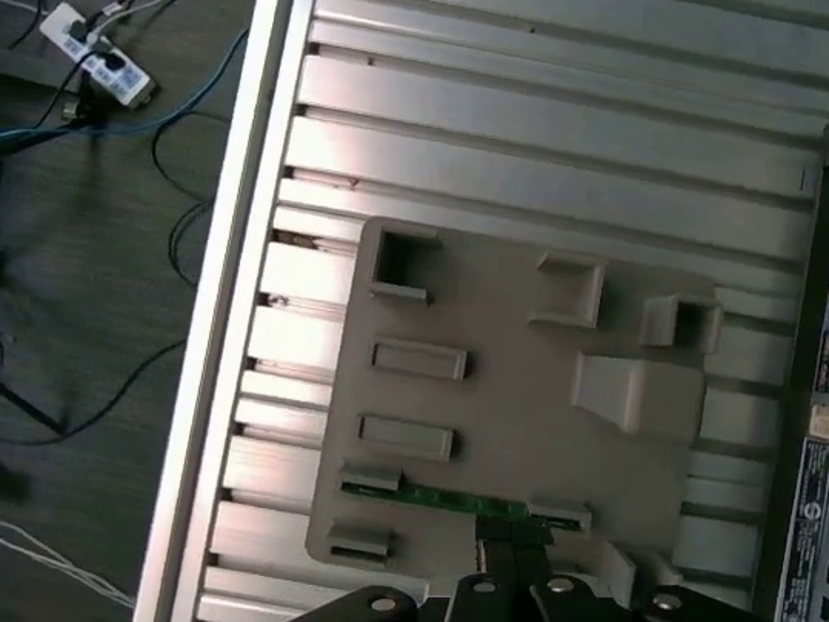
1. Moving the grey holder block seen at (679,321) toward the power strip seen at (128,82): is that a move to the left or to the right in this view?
left
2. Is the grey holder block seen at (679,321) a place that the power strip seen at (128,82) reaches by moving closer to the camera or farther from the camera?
closer
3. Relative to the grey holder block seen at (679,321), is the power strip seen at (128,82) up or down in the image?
up
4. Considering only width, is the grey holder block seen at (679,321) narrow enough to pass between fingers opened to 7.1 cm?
yes
